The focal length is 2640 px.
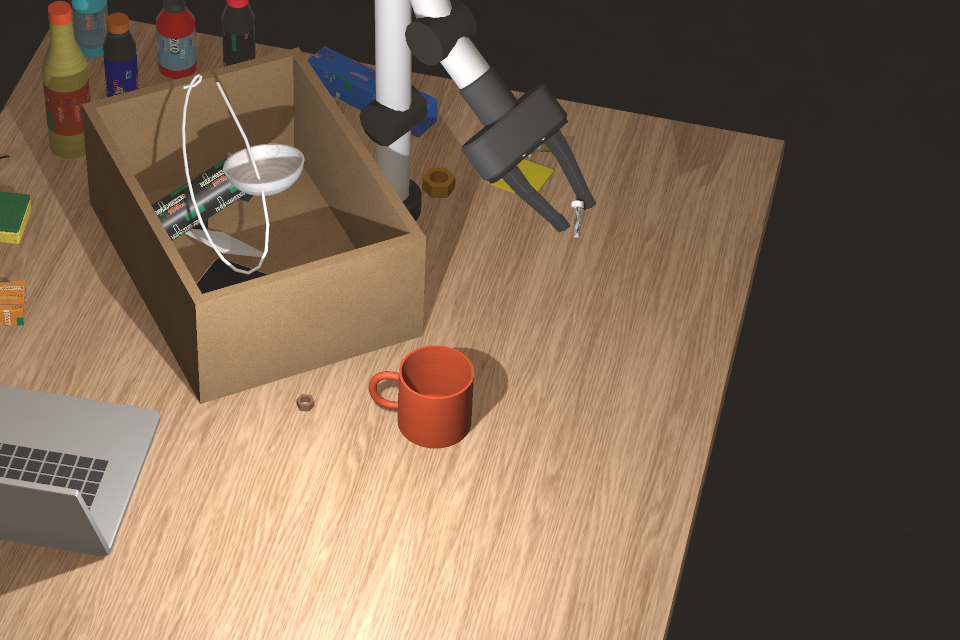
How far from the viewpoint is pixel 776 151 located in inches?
142.69

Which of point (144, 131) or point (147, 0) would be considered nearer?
point (144, 131)

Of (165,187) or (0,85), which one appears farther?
(0,85)

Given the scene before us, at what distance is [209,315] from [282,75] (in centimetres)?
46.2

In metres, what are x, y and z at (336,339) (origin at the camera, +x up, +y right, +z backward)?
(-0.024, -0.178, -3.272)

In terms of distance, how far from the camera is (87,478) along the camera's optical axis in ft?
10.266

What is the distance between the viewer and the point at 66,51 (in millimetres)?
3444

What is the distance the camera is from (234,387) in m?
3.247

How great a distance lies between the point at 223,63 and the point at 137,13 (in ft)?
4.029

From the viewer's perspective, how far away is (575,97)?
474.8cm

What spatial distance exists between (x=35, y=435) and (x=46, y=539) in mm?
181

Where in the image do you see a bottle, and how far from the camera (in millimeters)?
[64, 85], 3466 millimeters

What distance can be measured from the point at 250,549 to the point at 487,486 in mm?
297

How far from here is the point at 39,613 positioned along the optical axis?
2.996m

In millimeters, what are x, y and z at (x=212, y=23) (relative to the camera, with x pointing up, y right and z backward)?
(545, -492, -4858)

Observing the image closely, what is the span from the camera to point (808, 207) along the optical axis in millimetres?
4561

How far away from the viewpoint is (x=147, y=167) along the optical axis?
347.7 cm
